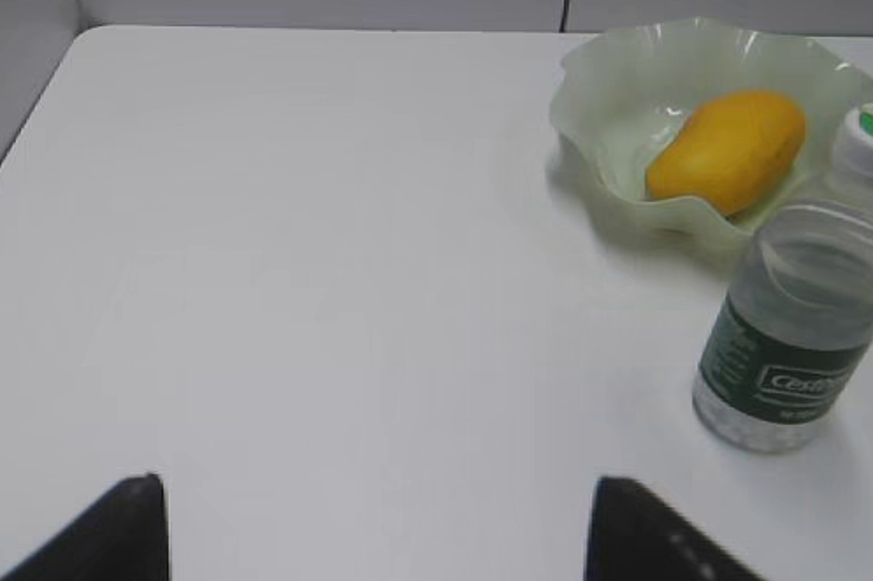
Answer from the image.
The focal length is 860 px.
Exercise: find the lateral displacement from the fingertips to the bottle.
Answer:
It's 17.6 centimeters to the right.
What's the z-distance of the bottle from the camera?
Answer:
It's 34.4 centimeters away.
